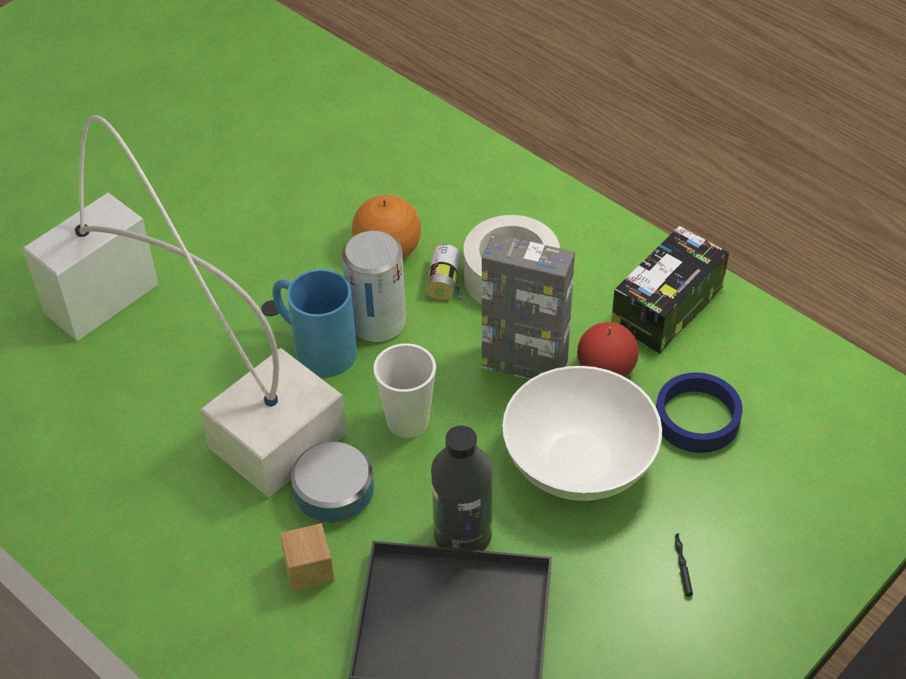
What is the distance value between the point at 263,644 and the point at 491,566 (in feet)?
0.79

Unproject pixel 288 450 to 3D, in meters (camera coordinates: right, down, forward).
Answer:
(-0.171, 0.116, 1.571)

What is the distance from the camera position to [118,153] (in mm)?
1946

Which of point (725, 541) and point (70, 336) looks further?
point (70, 336)

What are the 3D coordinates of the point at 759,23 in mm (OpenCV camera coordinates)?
(640, -662, 3160)

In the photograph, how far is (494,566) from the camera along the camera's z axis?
60.32 inches

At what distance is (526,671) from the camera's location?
145.6 centimetres

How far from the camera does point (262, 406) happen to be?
5.196ft

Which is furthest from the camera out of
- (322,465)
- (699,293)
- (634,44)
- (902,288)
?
(634,44)

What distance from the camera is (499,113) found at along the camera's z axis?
2.99 meters

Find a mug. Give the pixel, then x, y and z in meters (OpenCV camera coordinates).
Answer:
[320, 333], at (-0.144, -0.007, 1.642)

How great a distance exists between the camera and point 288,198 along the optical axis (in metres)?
1.89

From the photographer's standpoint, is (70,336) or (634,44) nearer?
(70,336)

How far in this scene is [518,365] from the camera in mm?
1681

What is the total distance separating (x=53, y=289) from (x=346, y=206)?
38.3cm

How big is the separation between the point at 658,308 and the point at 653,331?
0.108 feet

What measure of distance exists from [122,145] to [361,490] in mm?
424

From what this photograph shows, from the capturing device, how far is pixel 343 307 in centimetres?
163.0
